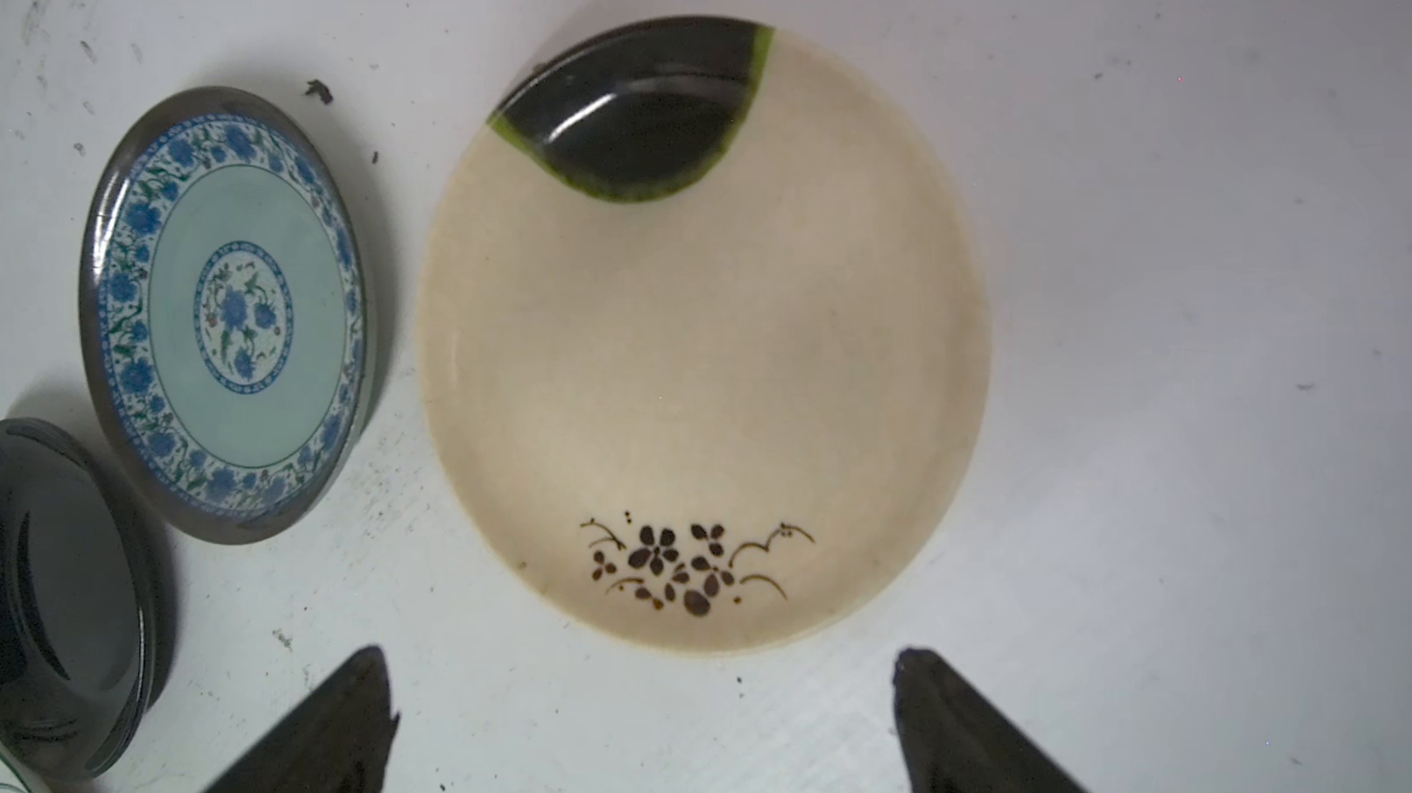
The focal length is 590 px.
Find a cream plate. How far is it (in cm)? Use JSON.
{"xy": [705, 312], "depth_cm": 16.2}
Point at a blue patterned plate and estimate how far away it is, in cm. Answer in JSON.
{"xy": [220, 291], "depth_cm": 22.9}
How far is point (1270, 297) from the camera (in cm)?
11.9
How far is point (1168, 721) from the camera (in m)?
0.13
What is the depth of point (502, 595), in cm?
19.1
